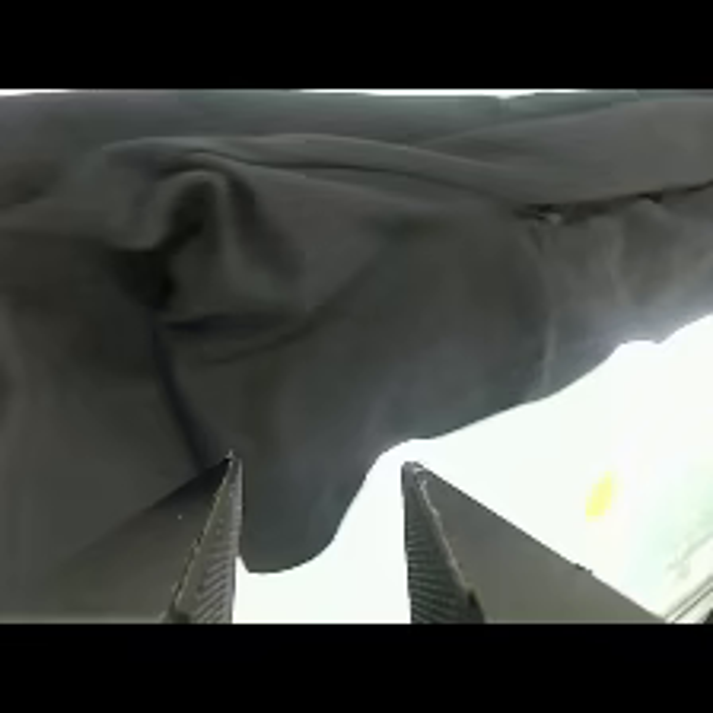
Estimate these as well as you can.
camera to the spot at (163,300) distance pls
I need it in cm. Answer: Approximately 24.1cm.
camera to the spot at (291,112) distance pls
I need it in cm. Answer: Approximately 27.0cm.
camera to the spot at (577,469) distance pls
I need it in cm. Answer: Approximately 48.4cm.
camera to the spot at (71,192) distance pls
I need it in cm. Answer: Approximately 22.7cm.
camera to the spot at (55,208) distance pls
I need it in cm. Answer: Approximately 22.5cm.
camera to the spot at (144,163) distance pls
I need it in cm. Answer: Approximately 23.5cm.
